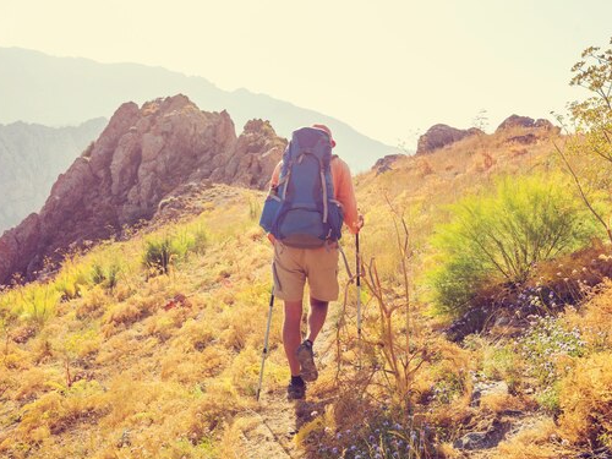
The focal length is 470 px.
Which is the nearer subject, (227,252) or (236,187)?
(227,252)

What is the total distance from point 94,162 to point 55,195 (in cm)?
365

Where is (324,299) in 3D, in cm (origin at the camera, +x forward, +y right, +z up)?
(386, 16, -58)

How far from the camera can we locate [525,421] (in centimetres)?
264

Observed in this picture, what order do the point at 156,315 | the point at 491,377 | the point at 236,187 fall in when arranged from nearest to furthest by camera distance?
1. the point at 491,377
2. the point at 156,315
3. the point at 236,187

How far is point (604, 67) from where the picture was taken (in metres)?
2.65

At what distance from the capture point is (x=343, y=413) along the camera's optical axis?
133 inches

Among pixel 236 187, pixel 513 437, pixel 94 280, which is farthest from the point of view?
pixel 236 187

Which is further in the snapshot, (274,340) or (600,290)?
(274,340)

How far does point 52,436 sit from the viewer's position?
15.2ft

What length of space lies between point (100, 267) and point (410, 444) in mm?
9740

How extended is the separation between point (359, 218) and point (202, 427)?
215 centimetres

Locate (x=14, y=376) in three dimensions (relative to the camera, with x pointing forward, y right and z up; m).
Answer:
(6.25, -3.78, -1.91)

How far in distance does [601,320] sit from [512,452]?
1187mm

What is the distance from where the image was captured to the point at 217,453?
134 inches

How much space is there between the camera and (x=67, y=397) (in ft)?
17.5

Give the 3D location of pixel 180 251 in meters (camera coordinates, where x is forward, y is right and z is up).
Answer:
(11.06, -2.92, -0.52)

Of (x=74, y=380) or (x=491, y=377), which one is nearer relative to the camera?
(x=491, y=377)

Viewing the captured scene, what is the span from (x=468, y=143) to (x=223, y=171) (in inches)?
686

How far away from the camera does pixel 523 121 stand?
23863mm

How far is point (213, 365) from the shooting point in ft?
16.9

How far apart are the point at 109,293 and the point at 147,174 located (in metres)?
24.0

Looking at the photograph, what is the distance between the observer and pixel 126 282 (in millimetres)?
9672
